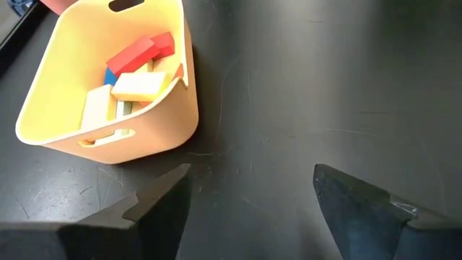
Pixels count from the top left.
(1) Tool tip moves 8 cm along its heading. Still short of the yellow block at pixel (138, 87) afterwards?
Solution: Yes.
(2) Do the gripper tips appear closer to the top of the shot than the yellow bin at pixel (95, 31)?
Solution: No.
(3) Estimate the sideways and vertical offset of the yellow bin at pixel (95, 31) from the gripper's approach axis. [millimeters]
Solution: 188 mm left, 76 mm up.
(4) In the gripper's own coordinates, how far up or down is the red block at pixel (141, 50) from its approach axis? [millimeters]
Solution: 52 mm up.
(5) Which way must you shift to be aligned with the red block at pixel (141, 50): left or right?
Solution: Left.
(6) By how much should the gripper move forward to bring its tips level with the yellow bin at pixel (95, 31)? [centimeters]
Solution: Approximately 22.7 cm.
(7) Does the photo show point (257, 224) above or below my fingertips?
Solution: Below.
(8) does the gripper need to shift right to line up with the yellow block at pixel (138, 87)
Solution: No.
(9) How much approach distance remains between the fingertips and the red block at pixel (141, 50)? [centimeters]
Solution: Approximately 20.2 cm.
